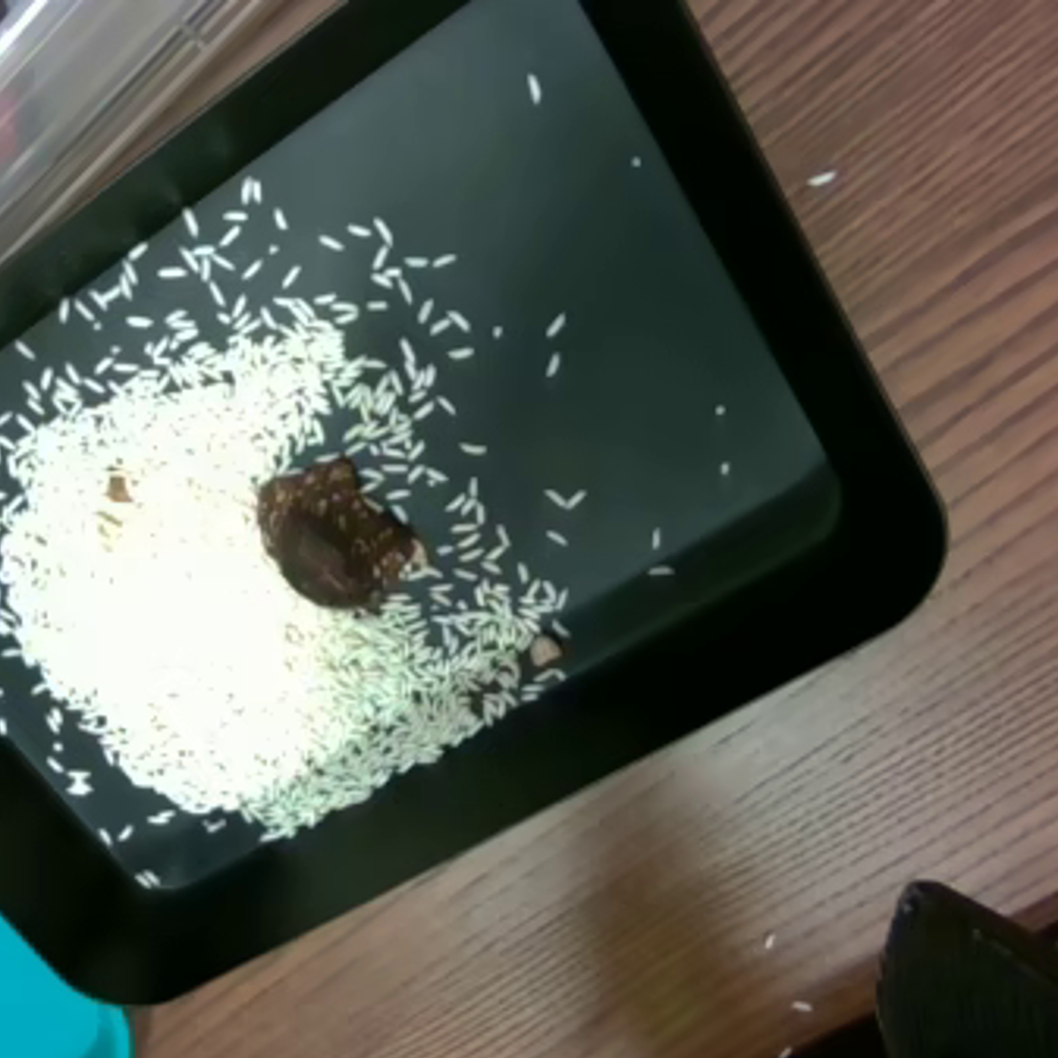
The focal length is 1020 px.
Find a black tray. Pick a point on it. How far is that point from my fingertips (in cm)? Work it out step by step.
Where the fingertips would meet: pixel (387, 935), depth: about 9.5 cm
Black tray: pixel (798, 550), depth: about 28.0 cm
Forward = object depth - fingertip depth = 28.0 - 9.5 = 18.5 cm
Right of the fingertips: about 11.3 cm
Down from the fingertips: about -3.8 cm
Straight-line distance = sqrt(forward^2 + right^2 + down^2) = sqrt(18.5^2 + 11.3^2 + (-3.8)^2) = 22.0 cm
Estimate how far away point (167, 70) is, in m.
0.245
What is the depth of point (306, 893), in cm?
30.4
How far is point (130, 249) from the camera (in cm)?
26.2
